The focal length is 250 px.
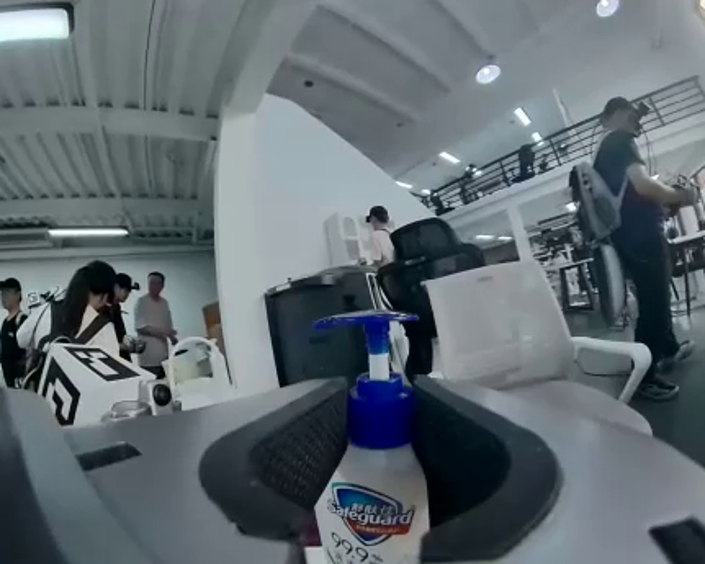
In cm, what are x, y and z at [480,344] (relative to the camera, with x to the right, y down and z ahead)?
(41.8, 21.4, 75.4)

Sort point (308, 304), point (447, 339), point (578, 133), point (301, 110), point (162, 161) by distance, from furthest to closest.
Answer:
point (578, 133), point (301, 110), point (162, 161), point (308, 304), point (447, 339)

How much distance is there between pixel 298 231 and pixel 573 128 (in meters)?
5.351

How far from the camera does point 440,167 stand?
20.466ft

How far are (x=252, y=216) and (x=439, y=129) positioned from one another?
17.917 ft

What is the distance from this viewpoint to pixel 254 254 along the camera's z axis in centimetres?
144.1

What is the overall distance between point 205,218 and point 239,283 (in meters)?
2.449

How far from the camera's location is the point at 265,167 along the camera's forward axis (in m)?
2.310

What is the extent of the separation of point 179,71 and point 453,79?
5387 mm

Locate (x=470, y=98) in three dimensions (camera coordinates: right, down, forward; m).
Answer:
(2.558, -4.062, 4.266)

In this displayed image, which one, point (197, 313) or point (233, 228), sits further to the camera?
point (197, 313)

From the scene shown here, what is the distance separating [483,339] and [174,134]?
2.449 meters

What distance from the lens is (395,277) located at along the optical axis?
110.6 centimetres

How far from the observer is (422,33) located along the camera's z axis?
3.086 meters

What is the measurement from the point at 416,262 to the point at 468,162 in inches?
259.71

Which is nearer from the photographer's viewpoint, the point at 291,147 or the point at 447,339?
the point at 447,339

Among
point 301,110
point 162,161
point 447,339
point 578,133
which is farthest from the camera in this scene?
point 578,133

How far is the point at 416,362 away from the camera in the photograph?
1147 mm

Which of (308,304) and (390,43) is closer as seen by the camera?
(308,304)

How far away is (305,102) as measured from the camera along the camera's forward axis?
429.5cm

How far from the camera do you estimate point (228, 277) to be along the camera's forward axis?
1341 mm

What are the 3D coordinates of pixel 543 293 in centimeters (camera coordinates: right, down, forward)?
(66.0, 5.3, 71.9)

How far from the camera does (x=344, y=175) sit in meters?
2.972
